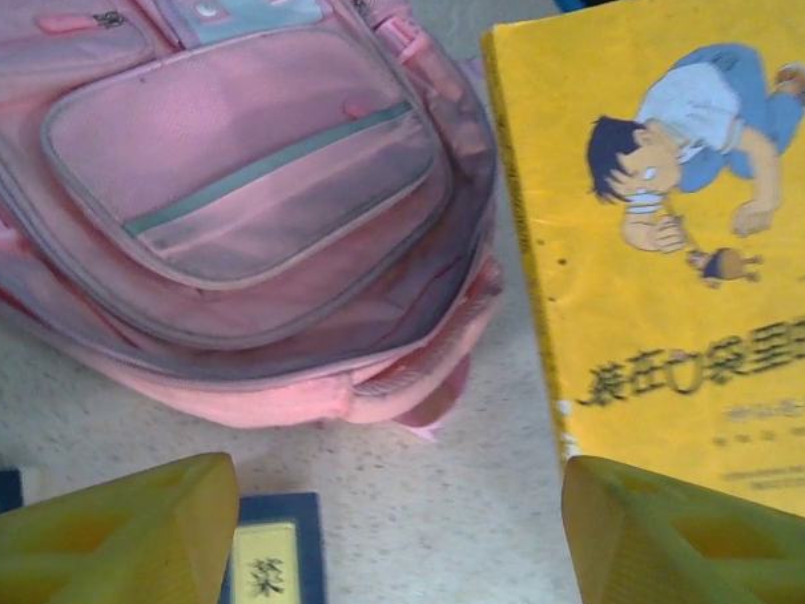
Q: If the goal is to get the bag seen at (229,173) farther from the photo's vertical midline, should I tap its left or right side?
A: right
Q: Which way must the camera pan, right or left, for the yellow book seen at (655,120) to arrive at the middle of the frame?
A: right
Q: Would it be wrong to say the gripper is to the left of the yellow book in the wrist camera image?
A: no
